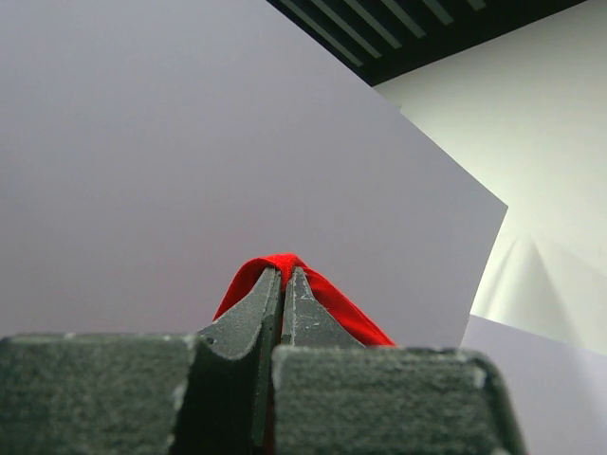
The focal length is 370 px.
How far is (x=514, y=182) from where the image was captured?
119.3 cm

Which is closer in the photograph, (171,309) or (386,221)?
(171,309)

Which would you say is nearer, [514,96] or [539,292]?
[539,292]

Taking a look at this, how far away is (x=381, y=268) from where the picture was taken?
0.850 m

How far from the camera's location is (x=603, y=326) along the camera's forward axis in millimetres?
825

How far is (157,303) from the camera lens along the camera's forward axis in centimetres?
60.8

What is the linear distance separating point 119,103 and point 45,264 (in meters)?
0.267

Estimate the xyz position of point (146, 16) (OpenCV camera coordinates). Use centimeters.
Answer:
(-25.3, -34.7, 59.6)

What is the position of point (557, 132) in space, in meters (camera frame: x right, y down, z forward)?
(0.811, -0.311, 1.167)

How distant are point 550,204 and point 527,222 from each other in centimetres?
7.7

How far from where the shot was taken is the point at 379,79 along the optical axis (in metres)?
2.325

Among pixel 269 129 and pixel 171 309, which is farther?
pixel 269 129

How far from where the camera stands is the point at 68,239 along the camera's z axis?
0.538m

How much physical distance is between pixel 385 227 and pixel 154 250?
500 mm

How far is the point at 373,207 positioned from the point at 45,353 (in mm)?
821

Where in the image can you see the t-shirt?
[327,299]

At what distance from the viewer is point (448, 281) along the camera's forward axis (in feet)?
3.163

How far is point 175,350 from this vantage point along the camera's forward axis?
3.4 cm
